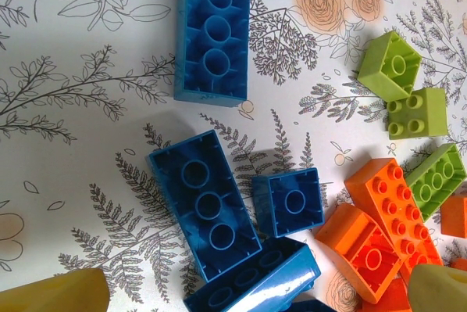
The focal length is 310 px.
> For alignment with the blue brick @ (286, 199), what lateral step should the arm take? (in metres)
Right by 0.017 m.
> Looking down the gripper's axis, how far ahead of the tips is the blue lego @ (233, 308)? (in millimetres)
24 mm.
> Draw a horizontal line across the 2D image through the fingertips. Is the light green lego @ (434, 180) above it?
Yes.
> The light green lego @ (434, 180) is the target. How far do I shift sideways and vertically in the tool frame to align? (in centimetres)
Right by 13.9 cm, then down by 3.8 cm.
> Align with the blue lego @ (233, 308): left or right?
Left.
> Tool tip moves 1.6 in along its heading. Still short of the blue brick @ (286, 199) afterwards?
Yes.
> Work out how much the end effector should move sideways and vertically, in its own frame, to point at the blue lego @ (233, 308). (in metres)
Left by 0.011 m, then down by 0.043 m.
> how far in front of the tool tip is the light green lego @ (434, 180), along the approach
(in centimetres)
13.8 cm.
